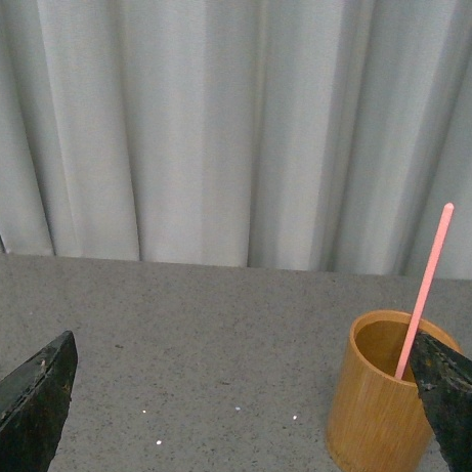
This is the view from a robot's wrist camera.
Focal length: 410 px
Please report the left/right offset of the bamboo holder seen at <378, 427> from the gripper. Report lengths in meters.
right by 0.125m
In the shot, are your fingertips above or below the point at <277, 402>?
above
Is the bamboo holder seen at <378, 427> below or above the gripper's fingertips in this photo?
below
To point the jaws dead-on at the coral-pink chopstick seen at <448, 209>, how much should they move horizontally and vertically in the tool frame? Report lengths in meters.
right by 0.187m and down by 0.063m
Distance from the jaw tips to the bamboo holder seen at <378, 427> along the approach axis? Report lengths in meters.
around 0.122m
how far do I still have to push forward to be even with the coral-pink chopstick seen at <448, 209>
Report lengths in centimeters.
around 21.9cm
